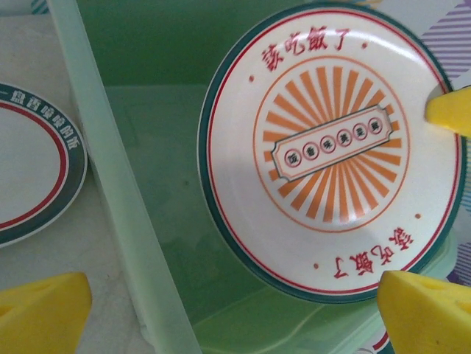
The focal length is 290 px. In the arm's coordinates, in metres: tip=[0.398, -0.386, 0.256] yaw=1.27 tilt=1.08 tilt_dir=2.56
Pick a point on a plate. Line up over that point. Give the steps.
Plate: pixel (331, 148)
Spot straight below the gripper: (120, 333)
Gap right in the image ~ 0.079 m
Gap up in the image ~ 0.095 m
Image right, in the arm's axes = (cos(yaw), sin(yaw)) = (cos(1.27), sin(1.27)) = (0.296, 0.955)
Image up, in the arm's axes = (-sin(yaw), cos(yaw)) = (-0.955, 0.296)
Move = gap right * image right + gap up * image up = 0.079 * (0.296, 0.955) + 0.095 * (-0.955, 0.296) = (-0.067, 0.104) m
Goal = tip + move = (0.398, -0.386) + (-0.067, 0.104) = (0.331, -0.282) m
Distance to move = sqrt((-0.067)**2 + 0.104**2) = 0.124 m
Already lined up (within 0.02 m)? 0.124 >= 0.02, so no
